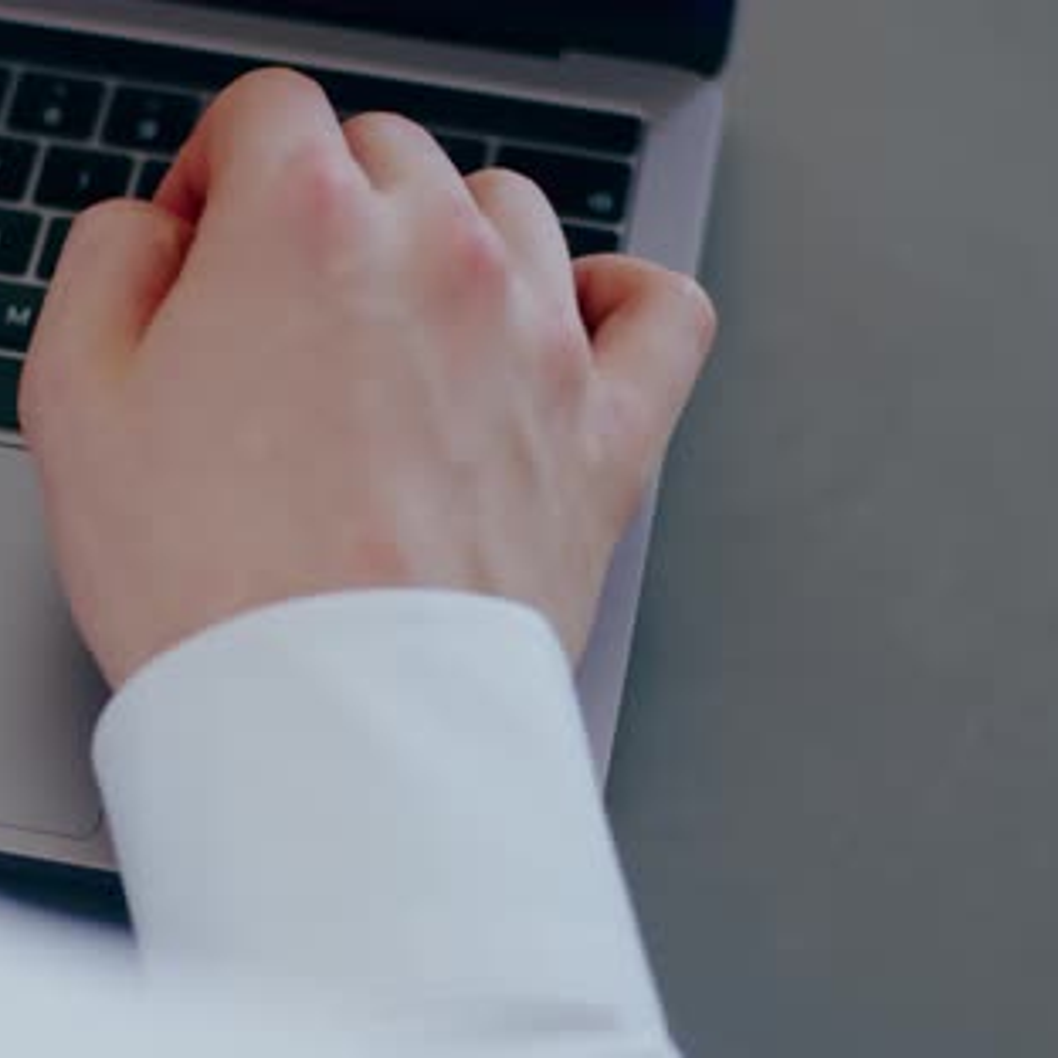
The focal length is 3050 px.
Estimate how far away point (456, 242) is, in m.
0.530
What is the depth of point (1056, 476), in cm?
58.4
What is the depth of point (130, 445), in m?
0.519
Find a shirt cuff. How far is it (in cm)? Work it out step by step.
Position in the image: (374, 808)
Edges: (110, 707), (632, 917)
Size in the image = sqrt((632 - 110)**2 + (917 - 707)**2) = 563 px
Real size ~ 8.9 cm
Depth = focal length * real size / size in the image = 3050 * 8.9 / 563 = 48.2 cm
